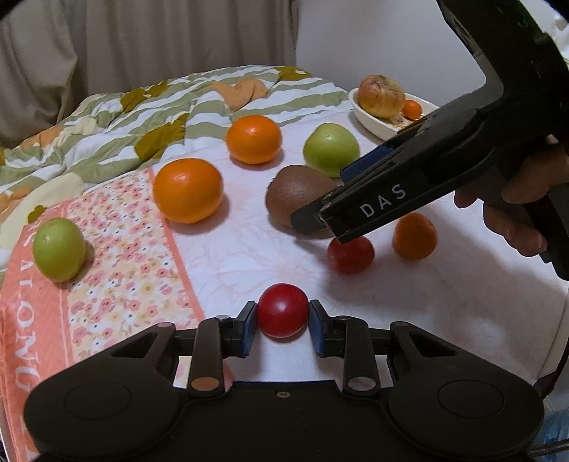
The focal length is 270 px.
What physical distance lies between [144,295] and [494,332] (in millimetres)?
274

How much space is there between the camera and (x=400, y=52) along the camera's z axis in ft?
2.345

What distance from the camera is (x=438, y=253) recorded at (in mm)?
206

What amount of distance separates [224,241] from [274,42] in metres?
1.476

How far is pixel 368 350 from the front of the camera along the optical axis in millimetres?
80

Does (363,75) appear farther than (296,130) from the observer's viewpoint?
Yes

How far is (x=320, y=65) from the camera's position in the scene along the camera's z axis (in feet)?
3.526

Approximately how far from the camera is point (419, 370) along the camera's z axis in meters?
0.063

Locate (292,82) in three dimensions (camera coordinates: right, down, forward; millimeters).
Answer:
(31, -643, 892)

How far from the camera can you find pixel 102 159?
0.551m

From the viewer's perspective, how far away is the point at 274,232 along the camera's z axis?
21.1 cm

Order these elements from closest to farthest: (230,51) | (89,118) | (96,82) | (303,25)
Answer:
(89,118)
(96,82)
(303,25)
(230,51)

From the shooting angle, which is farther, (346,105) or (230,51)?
(230,51)

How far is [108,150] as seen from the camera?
0.574 metres

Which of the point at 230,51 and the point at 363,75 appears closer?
the point at 363,75

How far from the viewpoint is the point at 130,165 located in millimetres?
551

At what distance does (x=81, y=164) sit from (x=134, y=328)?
649mm

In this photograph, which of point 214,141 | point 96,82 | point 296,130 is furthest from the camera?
point 96,82

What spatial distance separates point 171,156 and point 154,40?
36.59 inches

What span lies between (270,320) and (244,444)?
0.098 metres

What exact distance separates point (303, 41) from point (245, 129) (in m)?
1.261

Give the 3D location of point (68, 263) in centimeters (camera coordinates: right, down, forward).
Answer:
(-16.9, 1.3, 15.7)

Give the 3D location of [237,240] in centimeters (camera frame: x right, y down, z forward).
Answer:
(-3.6, -0.5, 20.4)
